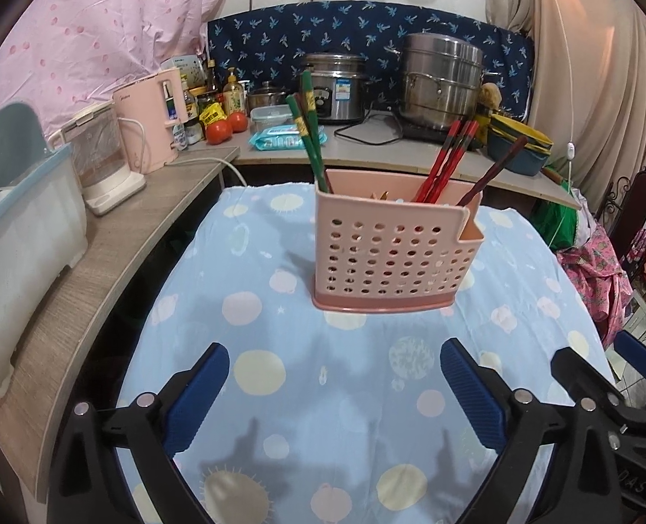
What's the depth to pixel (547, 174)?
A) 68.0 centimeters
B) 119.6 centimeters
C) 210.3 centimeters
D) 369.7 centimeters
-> A
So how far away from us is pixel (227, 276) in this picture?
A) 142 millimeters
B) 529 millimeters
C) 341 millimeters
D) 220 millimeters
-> C
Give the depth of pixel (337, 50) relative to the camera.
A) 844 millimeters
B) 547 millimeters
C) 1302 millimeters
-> A
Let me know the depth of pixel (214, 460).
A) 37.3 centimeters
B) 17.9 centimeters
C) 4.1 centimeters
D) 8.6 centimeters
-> B
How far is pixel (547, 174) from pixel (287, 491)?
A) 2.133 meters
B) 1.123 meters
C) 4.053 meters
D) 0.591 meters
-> B
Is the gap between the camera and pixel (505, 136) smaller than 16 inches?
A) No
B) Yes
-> A
